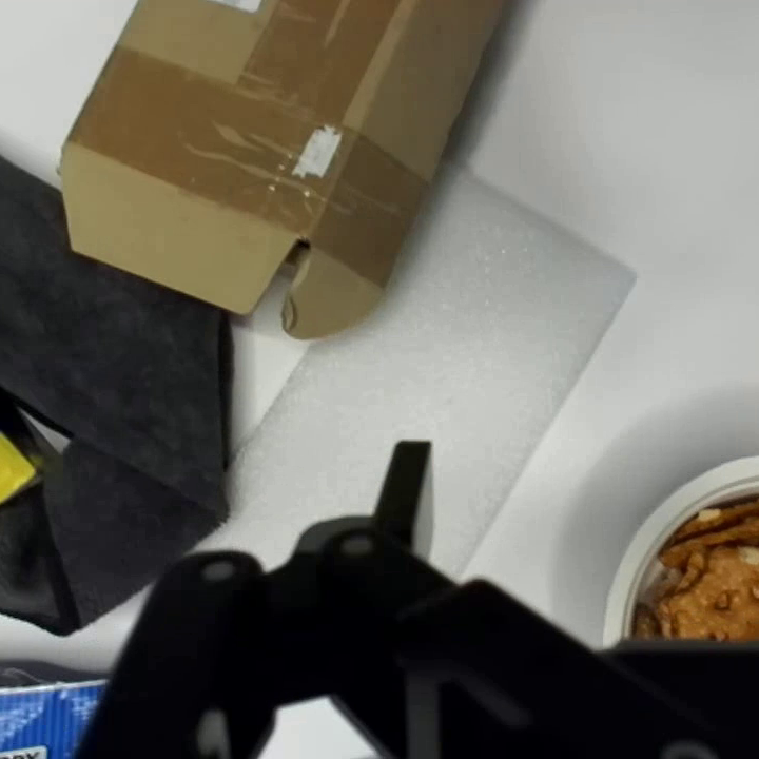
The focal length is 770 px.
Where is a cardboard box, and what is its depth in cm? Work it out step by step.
Pixel: (257, 140)
Edge pixels: (113, 53), (427, 182)
Span in the image = √((427 − 113)² + (182 − 53)²) = 339 px
Actual span ≈ 14.7 cm
Depth = focal length × actual span ÷ span in the image = 770 × 14.7 ÷ 339 = 33.4 cm
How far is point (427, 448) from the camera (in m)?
0.153
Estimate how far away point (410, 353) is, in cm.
36.2
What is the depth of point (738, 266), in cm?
38.7
